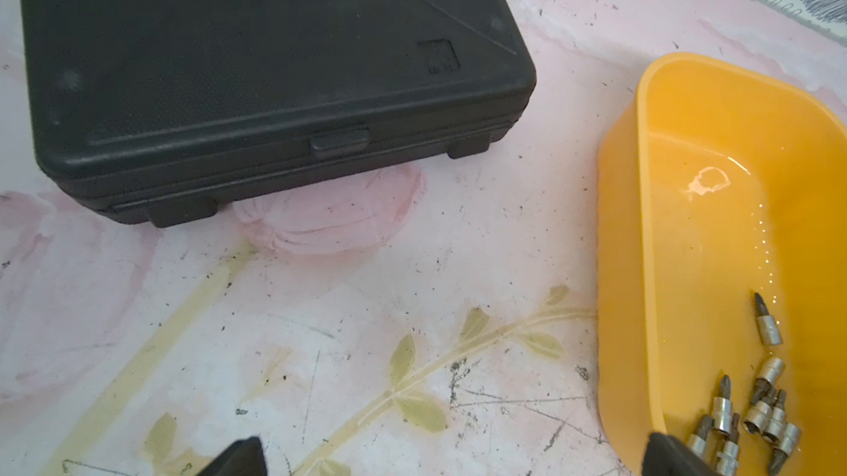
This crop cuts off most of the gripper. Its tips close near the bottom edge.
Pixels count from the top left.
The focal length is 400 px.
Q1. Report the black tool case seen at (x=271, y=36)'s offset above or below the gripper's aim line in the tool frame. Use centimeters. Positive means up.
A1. 7.9

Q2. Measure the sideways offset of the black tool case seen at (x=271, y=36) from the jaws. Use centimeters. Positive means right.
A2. -8.5

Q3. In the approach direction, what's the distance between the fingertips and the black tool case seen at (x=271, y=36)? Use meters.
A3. 0.145

